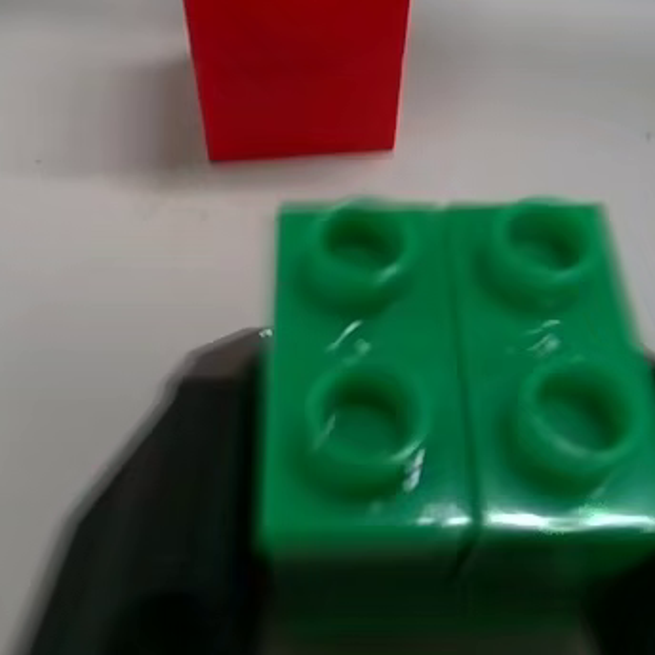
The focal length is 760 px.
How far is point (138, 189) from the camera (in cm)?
11.9
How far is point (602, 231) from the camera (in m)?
0.07
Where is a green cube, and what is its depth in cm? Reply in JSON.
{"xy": [469, 387], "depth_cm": 6.7}
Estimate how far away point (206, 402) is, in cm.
7.7
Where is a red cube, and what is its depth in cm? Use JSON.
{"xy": [294, 0], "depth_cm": 10.1}
